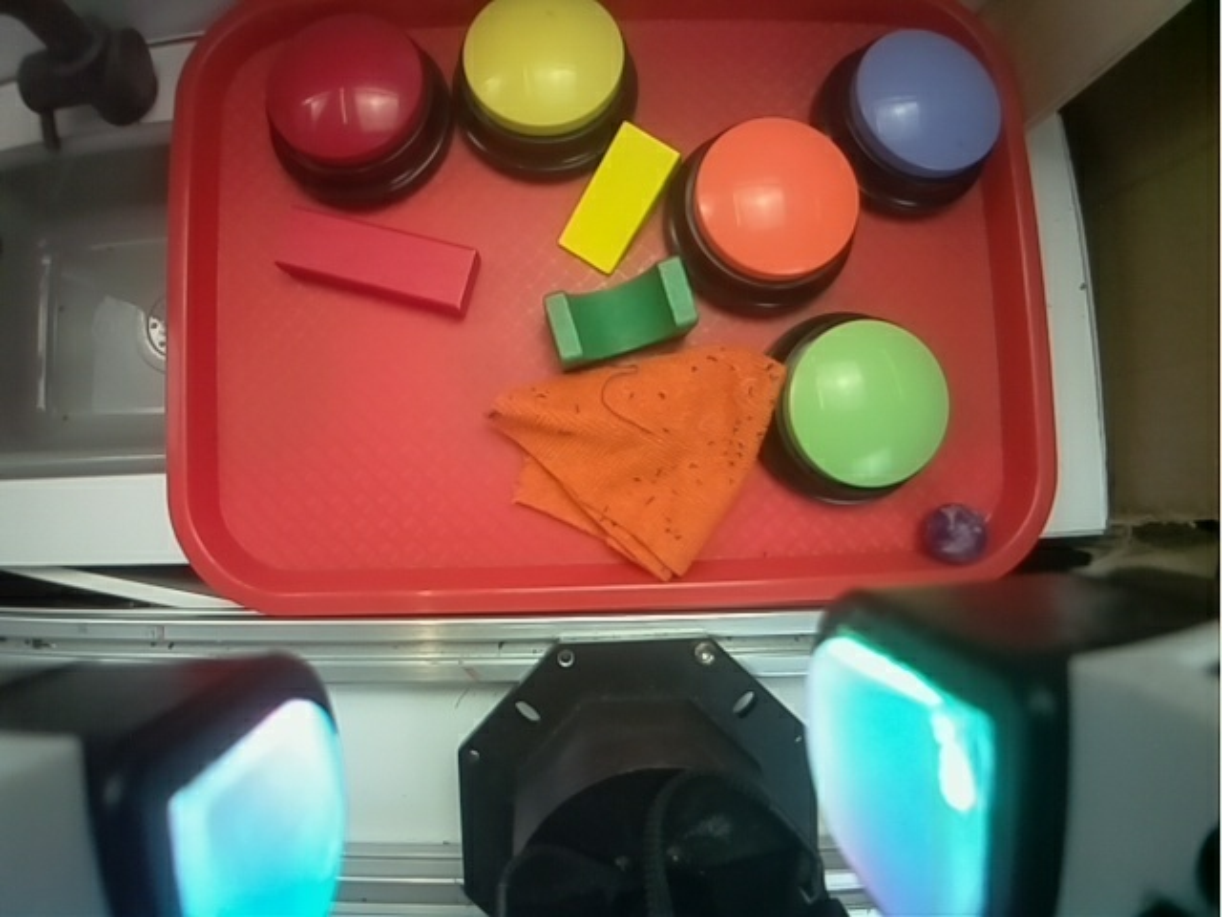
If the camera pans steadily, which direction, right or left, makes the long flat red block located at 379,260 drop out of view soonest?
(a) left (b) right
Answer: b
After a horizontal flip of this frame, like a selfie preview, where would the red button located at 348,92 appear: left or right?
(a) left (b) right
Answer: b
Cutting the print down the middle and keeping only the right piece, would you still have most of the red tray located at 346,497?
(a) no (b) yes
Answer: a
